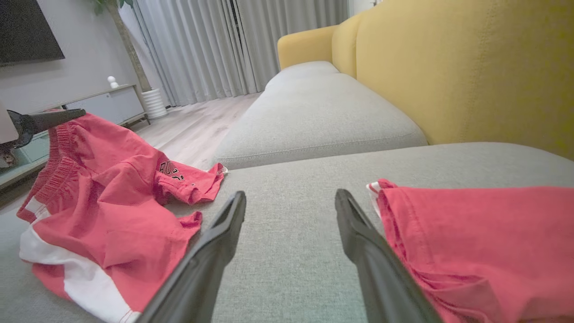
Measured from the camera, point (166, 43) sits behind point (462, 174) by 2.948 m.
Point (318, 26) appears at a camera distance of 3.020 m.
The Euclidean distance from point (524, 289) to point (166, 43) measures 4.207 m.
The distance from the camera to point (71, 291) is 0.193 m.
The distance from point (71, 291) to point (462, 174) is 0.437 m.
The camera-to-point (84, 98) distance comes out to 1.932 m.
